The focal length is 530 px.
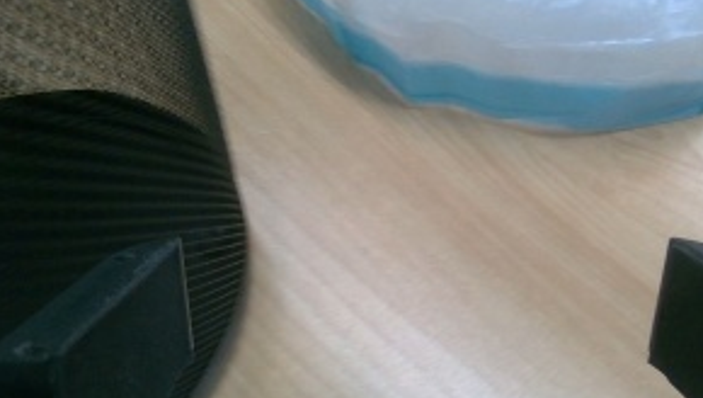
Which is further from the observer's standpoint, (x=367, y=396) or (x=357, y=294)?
(x=357, y=294)

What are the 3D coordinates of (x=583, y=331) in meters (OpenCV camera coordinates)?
(0.087, 0.050, 0.192)

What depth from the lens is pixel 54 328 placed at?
2.54 inches

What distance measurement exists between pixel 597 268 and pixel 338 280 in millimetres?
105

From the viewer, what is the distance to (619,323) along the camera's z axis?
193 millimetres

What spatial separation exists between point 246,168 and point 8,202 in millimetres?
133

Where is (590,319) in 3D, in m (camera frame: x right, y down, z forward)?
(0.091, 0.046, 0.195)

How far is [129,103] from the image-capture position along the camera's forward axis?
139mm

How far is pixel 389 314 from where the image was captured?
201mm

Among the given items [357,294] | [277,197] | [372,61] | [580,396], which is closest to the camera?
[580,396]

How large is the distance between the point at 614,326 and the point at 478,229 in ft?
0.211

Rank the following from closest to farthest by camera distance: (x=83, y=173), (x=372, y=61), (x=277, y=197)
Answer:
(x=83, y=173), (x=277, y=197), (x=372, y=61)

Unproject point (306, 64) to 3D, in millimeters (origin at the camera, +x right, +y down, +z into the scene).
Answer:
(-23, -71, 285)

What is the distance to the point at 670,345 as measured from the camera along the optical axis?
3.52 inches

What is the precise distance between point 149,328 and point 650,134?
245mm

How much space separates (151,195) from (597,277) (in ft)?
0.547

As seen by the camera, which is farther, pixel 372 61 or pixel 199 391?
pixel 372 61

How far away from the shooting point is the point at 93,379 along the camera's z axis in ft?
0.213

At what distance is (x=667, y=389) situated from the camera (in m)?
0.179

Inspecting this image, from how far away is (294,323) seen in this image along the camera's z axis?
20.1 centimetres

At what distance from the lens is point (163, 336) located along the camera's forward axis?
84mm

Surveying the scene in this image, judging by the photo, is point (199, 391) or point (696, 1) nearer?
point (199, 391)

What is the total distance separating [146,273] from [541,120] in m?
0.209
